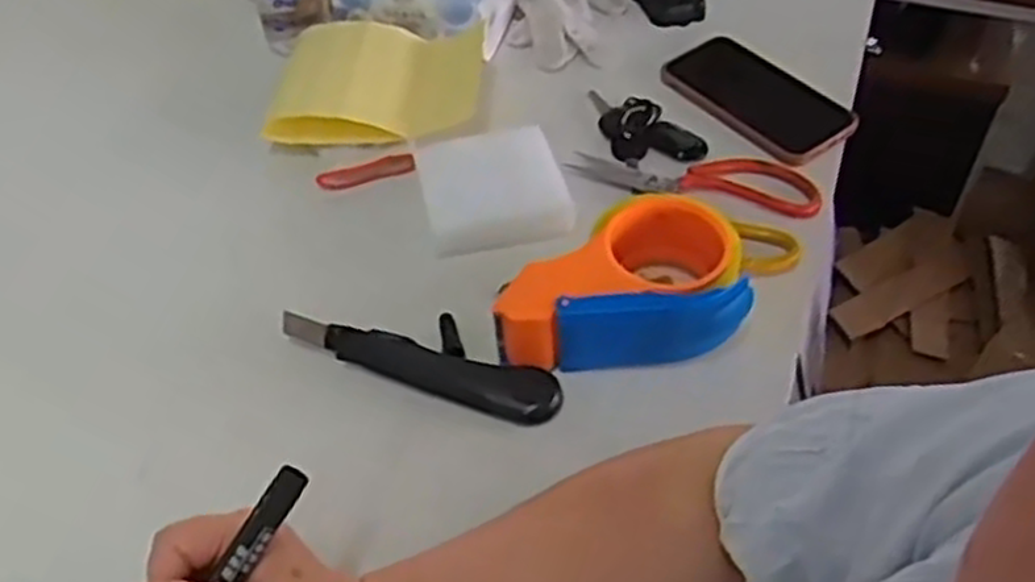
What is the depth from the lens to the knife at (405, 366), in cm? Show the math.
Edge pixels: (284, 312), (556, 414)
True size parallel to the image plane ≈ 18.6 cm
Size in the image = √((556 − 284)² + (414 − 312)²) = 290 px
Focal length ≈ 980 px
Distance = focal length × true size / size in the image = 980 × 18.6 / 290 = 62.9 cm
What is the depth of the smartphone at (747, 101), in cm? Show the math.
Edge pixels: (680, 54), (832, 145)
True size parallel to the image plane ≈ 14.4 cm
Size in the image = √((832 − 680)² + (145 − 54)²) = 177 px
Distance = focal length × true size / size in the image = 980 × 14.4 / 177 = 79.7 cm
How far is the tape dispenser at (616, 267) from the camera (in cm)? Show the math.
Edge pixels: (494, 321), (750, 283)
True size parallel to the image plane ≈ 16.6 cm
Size in the image = √((750 − 494)² + (321 − 283)²) = 259 px
Distance = focal length × true size / size in the image = 980 × 16.6 / 259 = 62.8 cm
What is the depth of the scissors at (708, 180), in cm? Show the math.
Edge pixels: (563, 164), (822, 205)
True size parallel to the image plane ≈ 19.4 cm
Size in the image = √((822 − 563)² + (205 − 164)²) = 262 px
Distance = focal length × true size / size in the image = 980 × 19.4 / 262 = 72.6 cm
